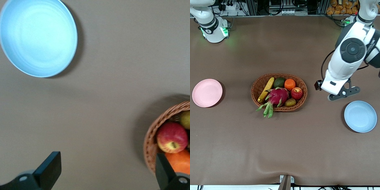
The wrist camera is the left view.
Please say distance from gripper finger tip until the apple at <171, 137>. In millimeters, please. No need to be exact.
236 millimetres
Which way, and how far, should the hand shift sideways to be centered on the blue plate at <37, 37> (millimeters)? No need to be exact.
left 195 millimetres
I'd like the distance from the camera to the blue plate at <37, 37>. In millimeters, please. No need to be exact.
405 millimetres
